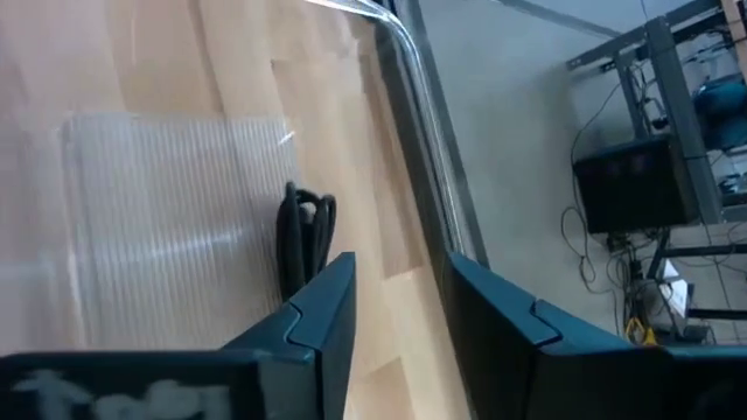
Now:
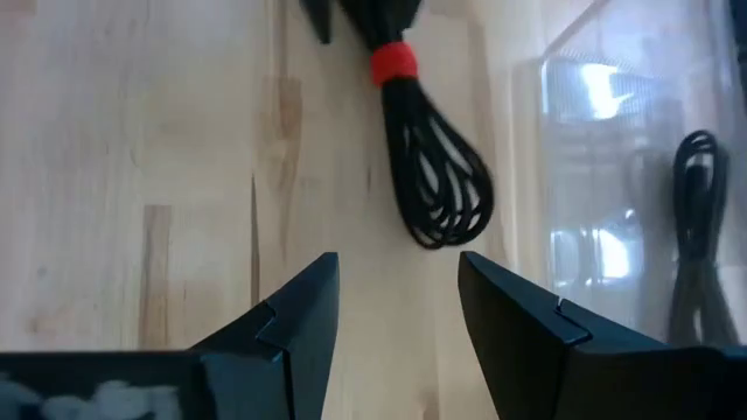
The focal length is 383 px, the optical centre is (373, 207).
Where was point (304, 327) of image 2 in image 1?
on the gripper
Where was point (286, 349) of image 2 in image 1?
on the gripper
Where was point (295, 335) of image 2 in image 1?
on the gripper
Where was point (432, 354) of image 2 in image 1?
out of view
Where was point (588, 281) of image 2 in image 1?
hidden
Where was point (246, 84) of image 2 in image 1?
out of view
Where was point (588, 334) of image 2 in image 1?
on the gripper
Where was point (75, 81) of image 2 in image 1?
out of view
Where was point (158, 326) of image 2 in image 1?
out of view
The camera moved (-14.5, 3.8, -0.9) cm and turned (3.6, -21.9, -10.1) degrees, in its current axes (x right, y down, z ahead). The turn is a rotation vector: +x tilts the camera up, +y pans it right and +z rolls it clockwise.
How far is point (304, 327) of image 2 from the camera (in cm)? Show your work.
Match in image 1: it moves with the camera, so can't triangulate
Estimated depth: about 6.7 cm
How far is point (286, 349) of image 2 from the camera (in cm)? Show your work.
Match in image 1: it moves with the camera, so can't triangulate
Estimated depth: about 5.8 cm
